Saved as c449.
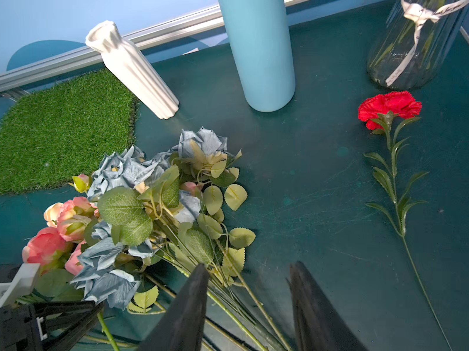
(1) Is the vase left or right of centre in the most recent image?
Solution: Left
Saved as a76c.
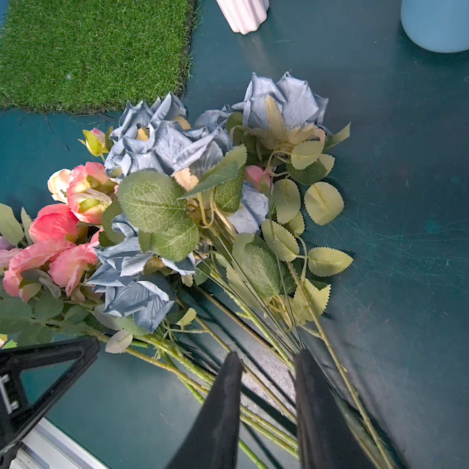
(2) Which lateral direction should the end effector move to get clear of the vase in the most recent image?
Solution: Left
